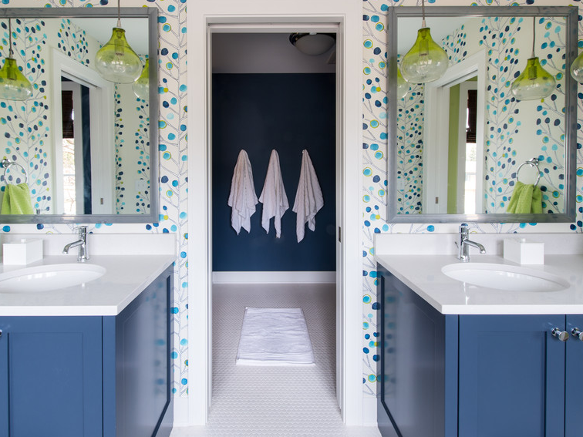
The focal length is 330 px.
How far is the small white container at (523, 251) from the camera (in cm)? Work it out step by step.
Opposite edges: (503, 251), (544, 252)
Real size ≈ 17.9 cm
Size in pixels = √((544 - 503)² + (252 - 251)²) = 41 px
Distance from the camera = focal length × real size / size in pixels = 330 × 17.9 / 41 = 144.1 cm
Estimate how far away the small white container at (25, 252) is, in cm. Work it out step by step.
Opposite edges: (2, 252), (43, 252)
Real size ≈ 17.6 cm
Size in pixels = 43 - 2 = 41 px
Distance from the camera = focal length × real size / size in pixels = 330 × 17.6 / 41 = 141.7 cm
